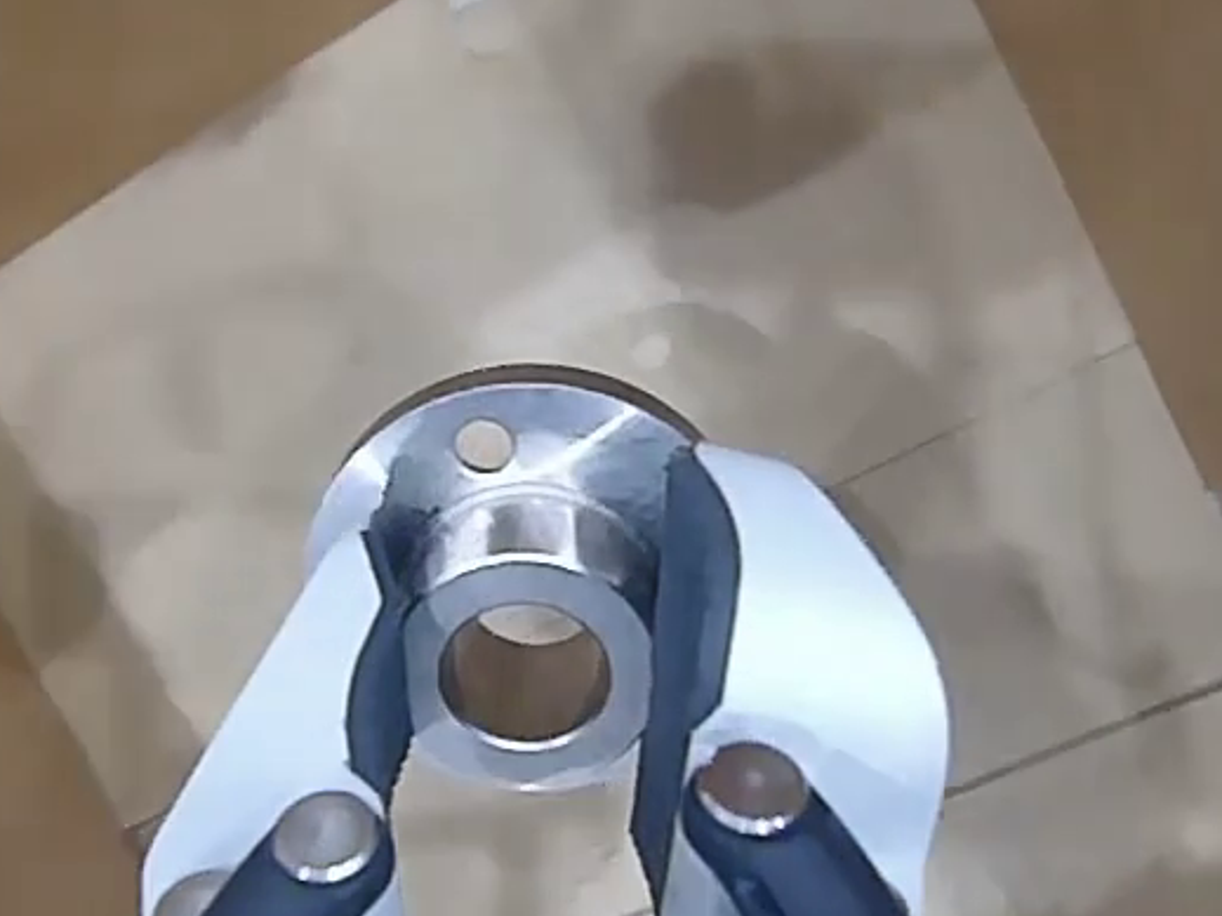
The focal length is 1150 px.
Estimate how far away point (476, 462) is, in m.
0.123
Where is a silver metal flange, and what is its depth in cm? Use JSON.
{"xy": [516, 488], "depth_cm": 12.4}
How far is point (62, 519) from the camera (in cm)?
23.6
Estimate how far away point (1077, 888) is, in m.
0.213
